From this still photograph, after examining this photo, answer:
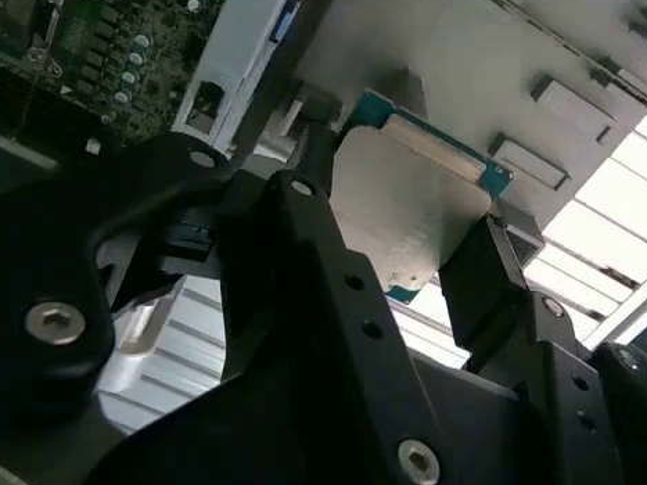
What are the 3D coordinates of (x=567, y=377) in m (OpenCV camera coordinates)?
(0.041, 0.023, 0.090)

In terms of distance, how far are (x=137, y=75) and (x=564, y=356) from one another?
1.081 ft

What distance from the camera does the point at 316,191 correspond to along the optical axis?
0.11 m

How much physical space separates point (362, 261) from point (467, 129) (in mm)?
298

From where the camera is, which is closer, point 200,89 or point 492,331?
point 492,331

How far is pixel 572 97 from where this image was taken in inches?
13.20

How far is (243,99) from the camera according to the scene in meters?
0.23

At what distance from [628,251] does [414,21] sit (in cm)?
24.7

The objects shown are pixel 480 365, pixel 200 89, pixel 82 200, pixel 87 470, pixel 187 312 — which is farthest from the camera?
pixel 187 312

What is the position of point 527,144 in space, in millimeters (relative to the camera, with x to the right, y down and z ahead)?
(140, -67, 366)

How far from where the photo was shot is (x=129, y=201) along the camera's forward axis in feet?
0.29

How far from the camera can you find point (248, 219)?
0.11 metres

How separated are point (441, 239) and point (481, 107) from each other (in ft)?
0.79

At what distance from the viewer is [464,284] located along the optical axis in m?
0.14

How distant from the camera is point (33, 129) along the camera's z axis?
38.1 centimetres

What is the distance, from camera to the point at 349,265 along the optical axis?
0.09 meters

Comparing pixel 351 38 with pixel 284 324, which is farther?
pixel 351 38

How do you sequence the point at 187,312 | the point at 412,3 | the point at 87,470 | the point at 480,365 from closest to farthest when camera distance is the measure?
the point at 87,470
the point at 480,365
the point at 412,3
the point at 187,312

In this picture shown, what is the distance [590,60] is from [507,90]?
5.3cm

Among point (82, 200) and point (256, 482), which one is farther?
point (82, 200)

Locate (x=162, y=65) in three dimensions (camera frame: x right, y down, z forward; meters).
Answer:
(-0.101, -0.112, 0.351)

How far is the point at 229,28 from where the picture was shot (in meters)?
0.19
